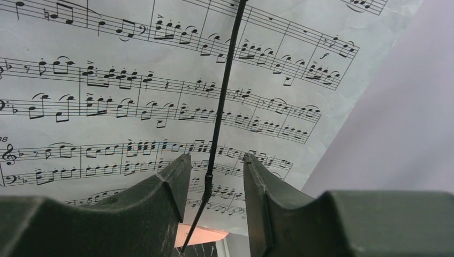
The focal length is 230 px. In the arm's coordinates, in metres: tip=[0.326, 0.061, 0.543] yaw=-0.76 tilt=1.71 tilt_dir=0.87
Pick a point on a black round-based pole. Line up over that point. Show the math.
Black round-based pole: at (209, 176)
Where the gripper would land: (204, 175)
Offset right in the picture ≈ 0.004 m
Offset up in the picture ≈ 0.002 m
Picture right, in the arm's axes = (cos(yaw), sin(yaw)) = (cos(-0.76), sin(-0.76)) = (0.725, -0.689)
Picture up, in the arm's axes = (-sin(yaw), cos(yaw)) = (0.689, 0.725)
Move = offset right * picture right + offset up * picture up = 0.004 * (0.725, -0.689) + 0.002 * (0.689, 0.725) = (0.004, -0.001) m
Target = tip + move = (0.326, 0.061) + (0.004, -0.001) = (0.330, 0.060) m
Distance to move = sqrt(0.004^2 + (-0.001)^2) = 0.004 m
Lined up to begin with (within 0.02 m)? 0.004 < 0.02, so yes
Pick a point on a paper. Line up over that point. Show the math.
Paper: at (112, 63)
Where the gripper would land: (204, 175)
Offset right in the picture ≈ -0.068 m
Offset up in the picture ≈ 0.000 m
Picture right, in the arm's axes = (cos(yaw), sin(yaw)) = (cos(-0.76), sin(-0.76)) = (0.725, -0.689)
Picture up, in the arm's axes = (-sin(yaw), cos(yaw)) = (0.689, 0.725)
Move = offset right * picture right + offset up * picture up = -0.068 * (0.725, -0.689) + 0.000 * (0.689, 0.725) = (-0.049, 0.047) m
Target = tip + move = (0.326, 0.061) + (-0.049, 0.047) = (0.277, 0.108) m
Distance to move = sqrt((-0.049)^2 + 0.047^2) = 0.068 m
Lined up to begin with (within 0.02 m)? 0.068 >= 0.02, so no
